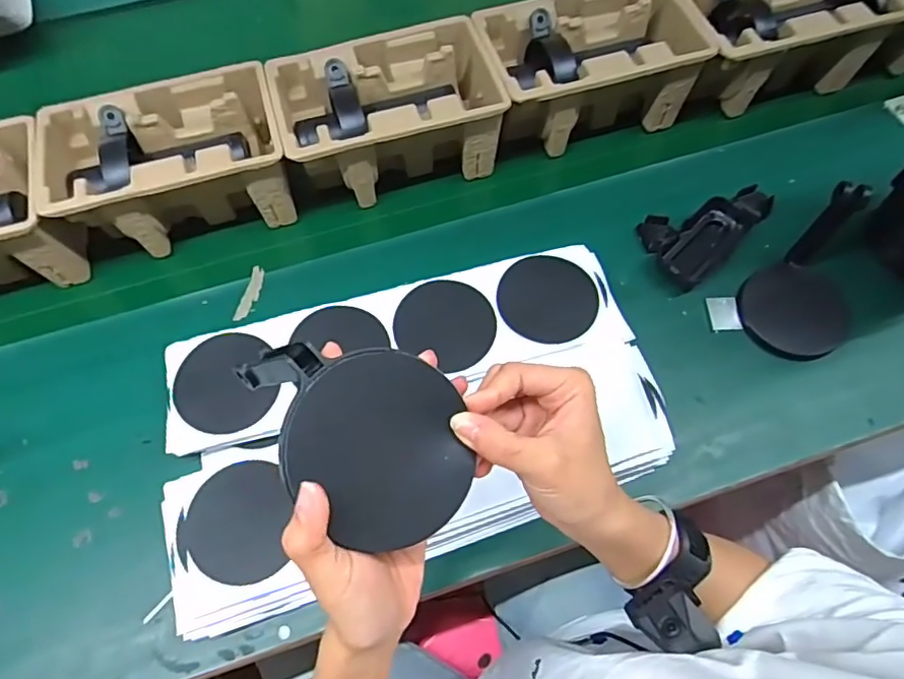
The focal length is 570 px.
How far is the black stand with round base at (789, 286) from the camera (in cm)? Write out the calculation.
Endpoints: (871, 190), (741, 325)
True size ≈ 16.8 cm
Apparent size = √((871 - 741)² + (325 - 190)²) = 187 px
Depth = focal length × true size / apparent size = 570 × 16.8 / 187 = 51.2 cm
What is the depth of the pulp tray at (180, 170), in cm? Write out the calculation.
Endpoints: (33, 200), (280, 143)
True size ≈ 26.7 cm
Apparent size = √((280 - 33)² + (200 - 143)²) = 253 px
Depth = focal length × true size / apparent size = 570 × 26.7 / 253 = 60.2 cm
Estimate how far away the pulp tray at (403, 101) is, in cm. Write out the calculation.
Endpoints: (281, 143), (506, 89)
True size ≈ 25.3 cm
Apparent size = √((506 - 281)² + (143 - 89)²) = 231 px
Depth = focal length × true size / apparent size = 570 × 25.3 / 231 = 62.4 cm
